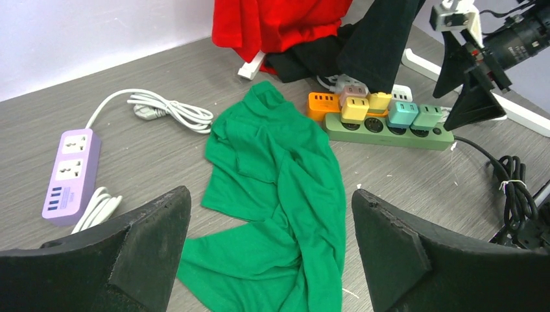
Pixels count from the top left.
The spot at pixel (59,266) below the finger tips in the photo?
Yes.
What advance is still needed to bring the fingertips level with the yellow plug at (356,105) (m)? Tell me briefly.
0.302 m ahead.
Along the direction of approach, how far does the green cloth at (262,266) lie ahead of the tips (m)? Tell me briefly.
About 0.052 m along the axis.
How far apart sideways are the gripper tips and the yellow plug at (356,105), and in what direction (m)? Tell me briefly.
Best guess: 0.145 m right.
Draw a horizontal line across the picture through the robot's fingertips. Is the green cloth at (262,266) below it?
Yes.
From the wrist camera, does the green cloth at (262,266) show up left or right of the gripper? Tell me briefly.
Left, that's it.
